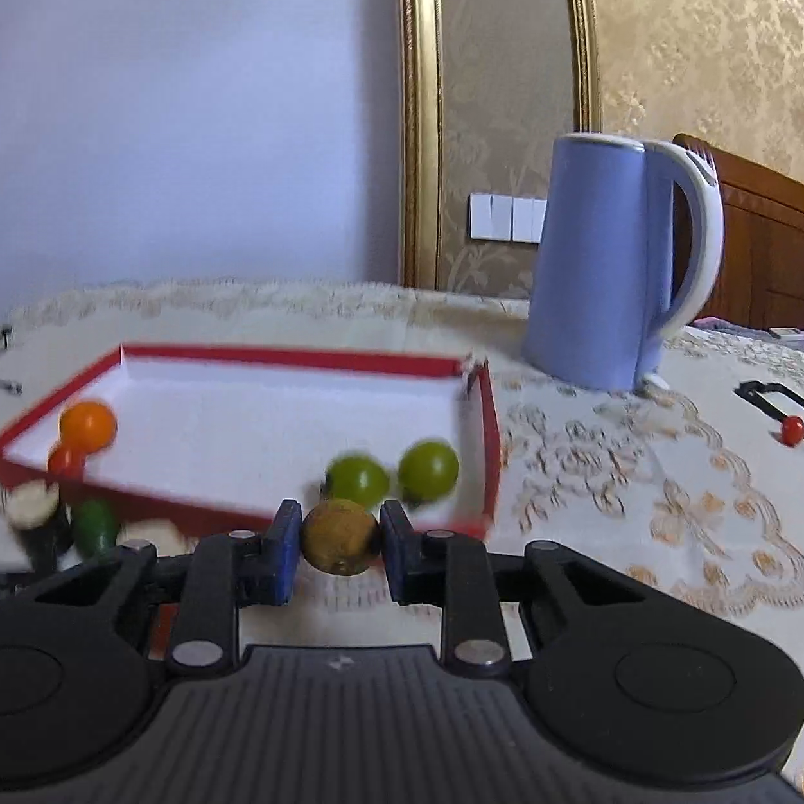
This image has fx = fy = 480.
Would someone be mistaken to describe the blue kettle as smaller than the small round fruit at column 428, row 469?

Yes

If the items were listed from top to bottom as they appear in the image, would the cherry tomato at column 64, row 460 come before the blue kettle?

No

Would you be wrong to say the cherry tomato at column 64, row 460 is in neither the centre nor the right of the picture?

No

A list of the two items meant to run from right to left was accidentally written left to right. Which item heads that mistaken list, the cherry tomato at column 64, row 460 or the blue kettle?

The cherry tomato

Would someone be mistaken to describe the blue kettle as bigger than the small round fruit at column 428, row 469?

No

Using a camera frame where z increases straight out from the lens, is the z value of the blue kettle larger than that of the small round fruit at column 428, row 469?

Yes

